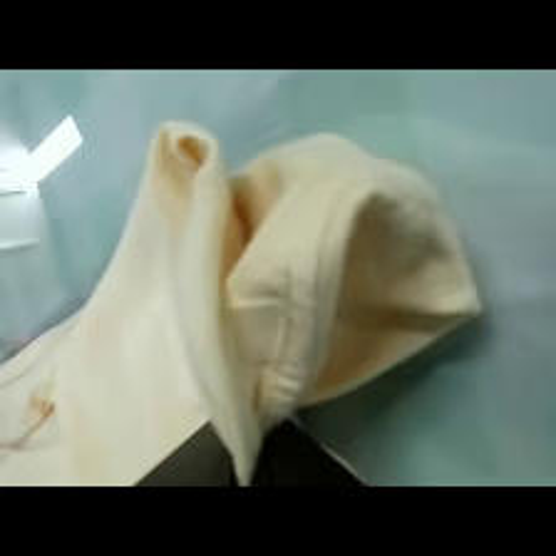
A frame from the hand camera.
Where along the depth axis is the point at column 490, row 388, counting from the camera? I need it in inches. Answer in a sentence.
The estimated depth of the point at column 490, row 388 from the camera is 5.2 inches.
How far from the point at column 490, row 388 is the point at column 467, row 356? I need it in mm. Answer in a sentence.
The distance of the point at column 467, row 356 from the point at column 490, row 388 is about 9 millimeters.
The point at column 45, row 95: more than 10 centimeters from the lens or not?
Yes
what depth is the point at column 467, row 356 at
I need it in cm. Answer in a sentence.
The point at column 467, row 356 appears at a camera distance of 13.5 centimeters.
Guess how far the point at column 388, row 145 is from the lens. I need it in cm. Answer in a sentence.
In camera coordinates, the point at column 388, row 145 has a depth of 13.7 centimeters.
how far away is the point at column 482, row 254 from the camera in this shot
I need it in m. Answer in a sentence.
The z-distance from the camera to the point at column 482, row 254 is 0.123 meters.
